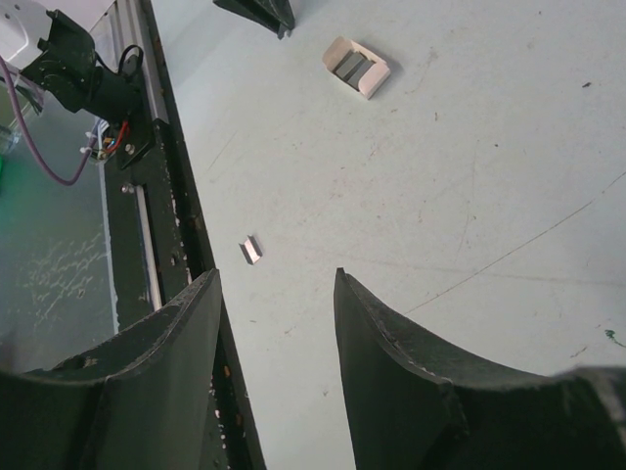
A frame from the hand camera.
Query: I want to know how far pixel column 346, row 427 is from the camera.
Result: The camera is 0.301 metres from pixel column 346, row 427.
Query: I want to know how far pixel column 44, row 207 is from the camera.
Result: The camera is 0.661 metres from pixel column 44, row 207.
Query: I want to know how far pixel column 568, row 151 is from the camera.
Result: The camera is 0.277 metres from pixel column 568, row 151.
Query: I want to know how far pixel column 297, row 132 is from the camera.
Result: The camera is 0.407 metres from pixel column 297, row 132.
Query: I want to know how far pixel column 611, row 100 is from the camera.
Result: The camera is 0.273 metres from pixel column 611, row 100.
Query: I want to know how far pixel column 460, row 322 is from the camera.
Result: The camera is 0.282 metres from pixel column 460, row 322.
